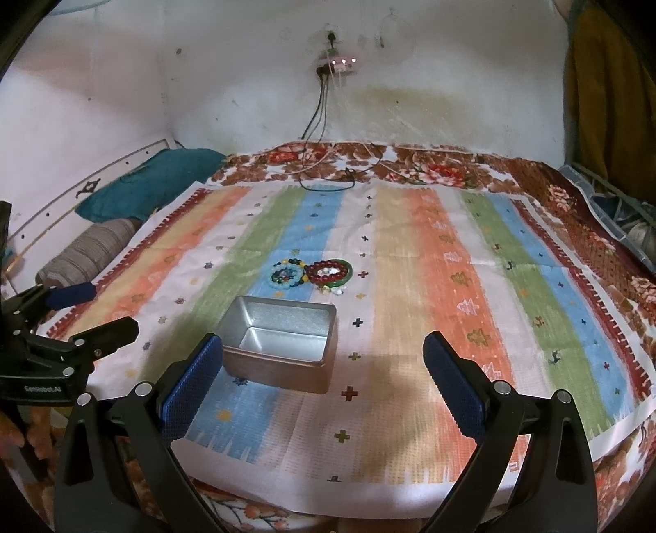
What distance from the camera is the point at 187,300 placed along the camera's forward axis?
42.4 cm

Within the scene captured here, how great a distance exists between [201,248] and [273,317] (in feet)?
1.126

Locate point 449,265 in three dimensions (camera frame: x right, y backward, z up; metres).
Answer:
(0.244, -0.460, 0.005)

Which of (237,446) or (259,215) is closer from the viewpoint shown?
(237,446)

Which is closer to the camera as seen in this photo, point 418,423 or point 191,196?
point 418,423

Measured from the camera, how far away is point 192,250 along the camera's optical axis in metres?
0.562

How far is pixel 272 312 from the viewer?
343 mm

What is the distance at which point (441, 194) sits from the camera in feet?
2.410

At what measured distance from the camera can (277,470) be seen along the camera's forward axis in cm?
19.1

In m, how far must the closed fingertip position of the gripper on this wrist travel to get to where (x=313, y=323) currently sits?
0.214

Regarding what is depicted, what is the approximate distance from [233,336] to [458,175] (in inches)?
35.89

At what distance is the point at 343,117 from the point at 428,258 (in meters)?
0.810

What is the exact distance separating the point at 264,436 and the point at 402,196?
71.4 cm

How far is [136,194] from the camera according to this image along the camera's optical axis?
708 millimetres

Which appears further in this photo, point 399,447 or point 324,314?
point 324,314

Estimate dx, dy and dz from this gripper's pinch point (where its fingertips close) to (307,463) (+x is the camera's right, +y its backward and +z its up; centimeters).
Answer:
(-2.1, -7.1, -16.2)

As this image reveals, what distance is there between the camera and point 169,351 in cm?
32.4

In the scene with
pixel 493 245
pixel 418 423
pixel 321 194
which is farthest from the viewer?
pixel 321 194

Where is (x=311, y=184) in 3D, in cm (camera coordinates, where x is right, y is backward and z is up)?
(-5.4, -84.6, 29.2)

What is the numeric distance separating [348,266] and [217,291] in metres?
0.252

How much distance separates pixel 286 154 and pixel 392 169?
48.5 cm

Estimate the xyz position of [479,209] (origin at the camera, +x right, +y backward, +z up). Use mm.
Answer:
(459, -651, 177)

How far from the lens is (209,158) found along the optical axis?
99.9 centimetres

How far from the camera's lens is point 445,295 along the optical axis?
0.402m

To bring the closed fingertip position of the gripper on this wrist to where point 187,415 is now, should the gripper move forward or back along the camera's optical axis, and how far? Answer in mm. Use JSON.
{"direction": "back", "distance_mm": 60}

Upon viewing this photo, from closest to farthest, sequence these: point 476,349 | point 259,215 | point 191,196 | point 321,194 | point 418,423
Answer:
point 418,423, point 476,349, point 259,215, point 321,194, point 191,196

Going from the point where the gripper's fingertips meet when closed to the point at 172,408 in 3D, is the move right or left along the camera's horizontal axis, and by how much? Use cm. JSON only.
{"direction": "left", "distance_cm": 5.1}
